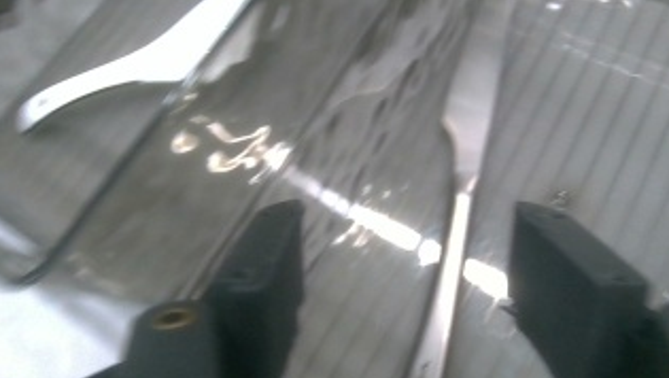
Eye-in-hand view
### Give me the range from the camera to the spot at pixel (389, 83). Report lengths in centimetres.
17.1 cm

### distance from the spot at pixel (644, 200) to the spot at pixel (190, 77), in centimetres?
17.7 cm

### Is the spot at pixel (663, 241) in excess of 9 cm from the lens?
Yes

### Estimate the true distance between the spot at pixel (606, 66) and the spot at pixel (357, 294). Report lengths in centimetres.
15.1 cm

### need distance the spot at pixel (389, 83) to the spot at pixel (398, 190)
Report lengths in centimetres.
4.7 cm

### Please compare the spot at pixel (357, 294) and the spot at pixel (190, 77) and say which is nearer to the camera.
The spot at pixel (190, 77)

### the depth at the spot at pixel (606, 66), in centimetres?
20.2 cm

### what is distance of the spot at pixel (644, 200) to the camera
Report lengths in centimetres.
17.8 cm

